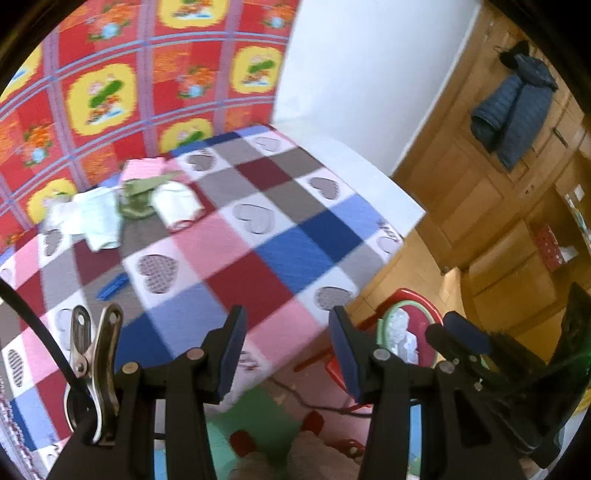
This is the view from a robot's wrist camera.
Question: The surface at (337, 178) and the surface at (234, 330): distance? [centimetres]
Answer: Somewhere around 36.4 centimeters.

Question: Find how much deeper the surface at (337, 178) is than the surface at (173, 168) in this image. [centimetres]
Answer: Roughly 6.3 centimeters farther from the camera.

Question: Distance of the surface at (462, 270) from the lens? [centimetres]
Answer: It's 146.3 centimeters away.

